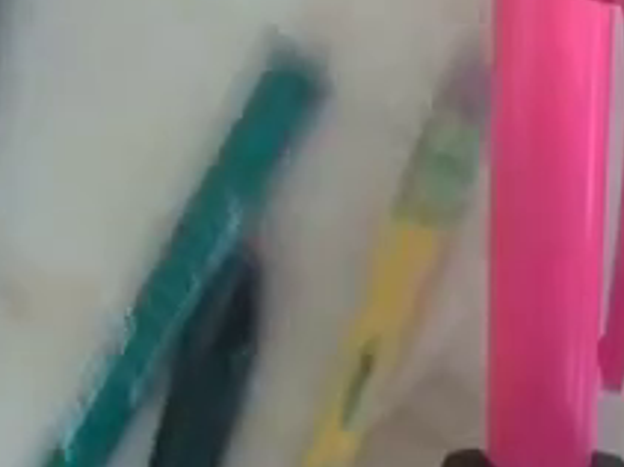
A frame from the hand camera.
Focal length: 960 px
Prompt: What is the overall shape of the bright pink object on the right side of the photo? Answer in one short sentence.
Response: It is long and straight, like a bar or tube.

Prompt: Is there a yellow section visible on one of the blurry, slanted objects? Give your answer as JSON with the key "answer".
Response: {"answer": "yes"}

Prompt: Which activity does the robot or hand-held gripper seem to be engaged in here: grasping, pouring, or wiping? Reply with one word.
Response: Grasping

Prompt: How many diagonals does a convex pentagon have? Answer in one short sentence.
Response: A convex pentagon has five diagonals.

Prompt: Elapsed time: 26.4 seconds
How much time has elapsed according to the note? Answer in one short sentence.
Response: The elapsed time is 26.4 seconds.

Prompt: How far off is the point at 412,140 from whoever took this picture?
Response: 13.0 cm

